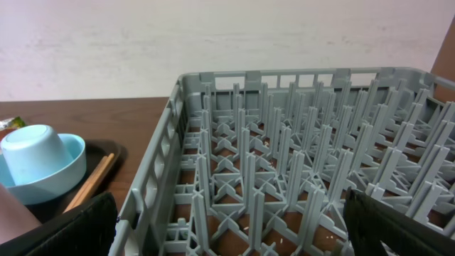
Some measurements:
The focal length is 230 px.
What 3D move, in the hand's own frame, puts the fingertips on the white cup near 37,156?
left 23.6 cm / down 8.0 cm / forward 17.0 cm
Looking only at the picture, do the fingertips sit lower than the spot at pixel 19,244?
no
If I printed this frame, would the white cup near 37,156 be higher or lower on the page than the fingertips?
higher
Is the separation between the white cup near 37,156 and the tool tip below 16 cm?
no
